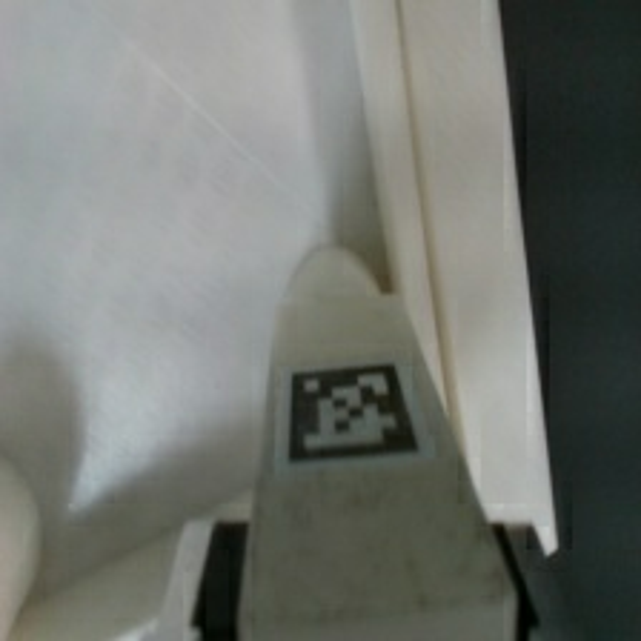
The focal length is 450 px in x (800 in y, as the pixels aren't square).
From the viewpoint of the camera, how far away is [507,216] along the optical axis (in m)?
0.106

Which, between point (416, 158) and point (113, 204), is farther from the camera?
point (113, 204)

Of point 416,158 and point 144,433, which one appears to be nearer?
point 416,158

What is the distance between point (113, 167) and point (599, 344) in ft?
0.491

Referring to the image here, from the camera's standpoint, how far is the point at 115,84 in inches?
4.80

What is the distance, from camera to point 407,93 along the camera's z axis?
0.100m

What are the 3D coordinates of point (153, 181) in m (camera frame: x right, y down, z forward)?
(-0.048, -0.021, 0.127)

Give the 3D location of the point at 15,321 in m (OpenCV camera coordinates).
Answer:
(-0.090, 0.001, 0.132)

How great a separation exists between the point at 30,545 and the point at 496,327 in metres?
0.139

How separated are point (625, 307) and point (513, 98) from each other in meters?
0.054

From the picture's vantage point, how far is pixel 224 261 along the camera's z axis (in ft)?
0.431

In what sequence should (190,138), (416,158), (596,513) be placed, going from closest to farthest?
(416,158)
(190,138)
(596,513)

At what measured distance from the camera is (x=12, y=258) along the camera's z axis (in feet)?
0.422

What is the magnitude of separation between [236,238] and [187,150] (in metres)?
0.019

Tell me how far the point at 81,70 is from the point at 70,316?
40 millimetres

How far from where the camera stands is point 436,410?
0.076m

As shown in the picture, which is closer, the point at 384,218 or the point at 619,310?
the point at 384,218

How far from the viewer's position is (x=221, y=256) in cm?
13.1

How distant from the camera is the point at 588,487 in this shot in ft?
0.502

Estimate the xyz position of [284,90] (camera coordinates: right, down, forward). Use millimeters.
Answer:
(-11, -35, 124)

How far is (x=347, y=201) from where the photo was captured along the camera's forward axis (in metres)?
0.130

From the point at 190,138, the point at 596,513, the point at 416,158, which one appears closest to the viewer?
the point at 416,158
